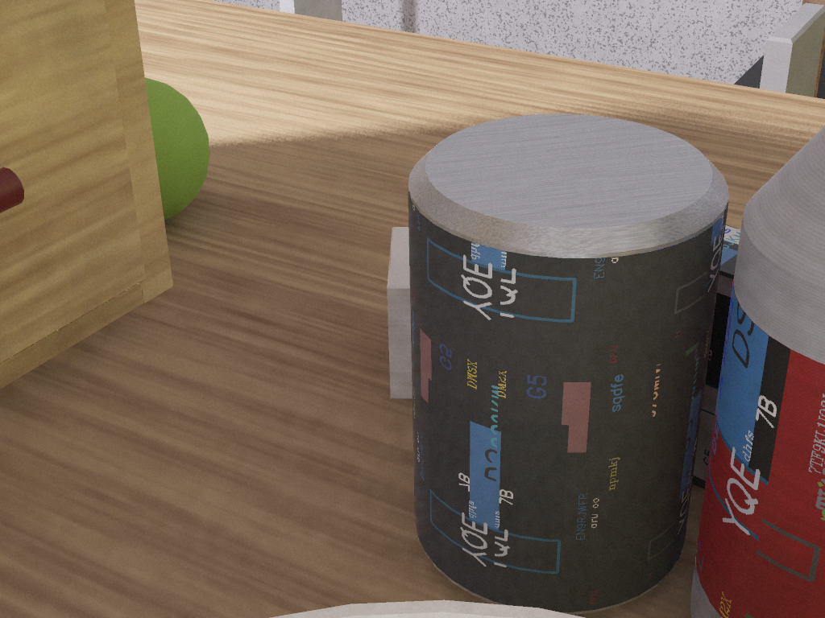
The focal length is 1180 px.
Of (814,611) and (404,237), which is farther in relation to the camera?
(404,237)

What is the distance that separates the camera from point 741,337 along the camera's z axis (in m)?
0.250

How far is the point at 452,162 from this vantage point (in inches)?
10.90

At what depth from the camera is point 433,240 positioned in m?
0.263

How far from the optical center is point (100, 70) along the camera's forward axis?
1.246ft

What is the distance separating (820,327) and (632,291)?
0.040 m

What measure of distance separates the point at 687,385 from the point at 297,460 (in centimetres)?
13.2

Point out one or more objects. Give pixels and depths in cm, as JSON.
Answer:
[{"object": "can", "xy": [560, 354], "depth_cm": 25.7}]

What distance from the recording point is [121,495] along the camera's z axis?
34.6cm

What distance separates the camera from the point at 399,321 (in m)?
0.371

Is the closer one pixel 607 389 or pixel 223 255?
pixel 607 389

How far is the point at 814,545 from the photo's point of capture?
24.9cm

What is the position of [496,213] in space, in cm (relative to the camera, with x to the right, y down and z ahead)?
(1.8, -2.0, 25.3)

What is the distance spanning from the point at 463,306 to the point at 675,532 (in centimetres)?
8.9

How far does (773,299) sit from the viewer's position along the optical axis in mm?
236

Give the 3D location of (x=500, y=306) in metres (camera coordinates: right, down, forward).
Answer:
(0.019, 0.000, 0.256)

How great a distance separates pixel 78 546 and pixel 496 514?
4.78 inches

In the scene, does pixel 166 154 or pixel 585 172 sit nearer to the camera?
pixel 585 172
